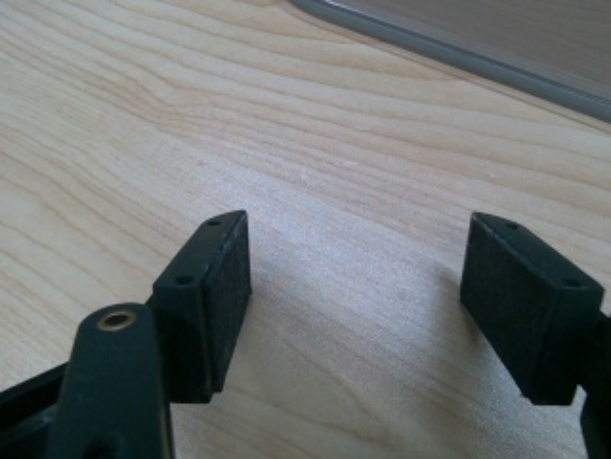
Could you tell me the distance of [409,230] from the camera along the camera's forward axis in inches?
4.53

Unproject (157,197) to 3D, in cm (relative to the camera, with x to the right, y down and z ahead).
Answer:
(-4.3, -0.9, 12.4)

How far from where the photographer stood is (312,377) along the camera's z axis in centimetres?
9.7

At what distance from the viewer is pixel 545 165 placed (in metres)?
0.124

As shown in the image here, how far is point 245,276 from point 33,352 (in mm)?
56

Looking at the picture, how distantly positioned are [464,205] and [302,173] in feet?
0.160

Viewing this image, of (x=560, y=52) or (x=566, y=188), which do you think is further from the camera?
(x=560, y=52)

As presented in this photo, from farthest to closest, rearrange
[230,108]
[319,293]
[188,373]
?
[230,108] → [319,293] → [188,373]

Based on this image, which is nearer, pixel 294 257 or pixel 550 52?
pixel 294 257

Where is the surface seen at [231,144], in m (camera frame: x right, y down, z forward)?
(-0.023, -0.027, 0.133)

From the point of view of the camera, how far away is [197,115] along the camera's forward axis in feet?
0.457

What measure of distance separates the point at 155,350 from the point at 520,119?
0.130 m

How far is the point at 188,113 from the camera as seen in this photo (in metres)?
0.140

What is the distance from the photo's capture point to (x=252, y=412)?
9.4 centimetres

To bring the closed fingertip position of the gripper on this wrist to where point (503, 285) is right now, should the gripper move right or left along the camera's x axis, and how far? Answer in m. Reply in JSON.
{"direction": "right", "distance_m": 0.024}

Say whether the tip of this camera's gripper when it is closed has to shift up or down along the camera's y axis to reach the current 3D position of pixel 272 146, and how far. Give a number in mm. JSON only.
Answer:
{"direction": "up", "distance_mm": 33}

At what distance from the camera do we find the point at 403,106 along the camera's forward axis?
13.8cm

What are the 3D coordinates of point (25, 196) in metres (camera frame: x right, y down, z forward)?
(-0.082, -0.010, 0.125)

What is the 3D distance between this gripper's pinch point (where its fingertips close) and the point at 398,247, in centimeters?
1.2

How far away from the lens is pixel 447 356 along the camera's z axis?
3.86 inches

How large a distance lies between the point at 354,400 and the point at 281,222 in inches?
1.99

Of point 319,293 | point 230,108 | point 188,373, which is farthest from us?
point 230,108

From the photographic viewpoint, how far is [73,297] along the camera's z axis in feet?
0.359

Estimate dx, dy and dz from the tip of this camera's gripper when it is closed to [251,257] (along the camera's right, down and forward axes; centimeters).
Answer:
(-2.9, 0.1, 0.3)

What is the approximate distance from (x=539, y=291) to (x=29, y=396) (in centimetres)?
8.0

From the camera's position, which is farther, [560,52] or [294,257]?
[560,52]
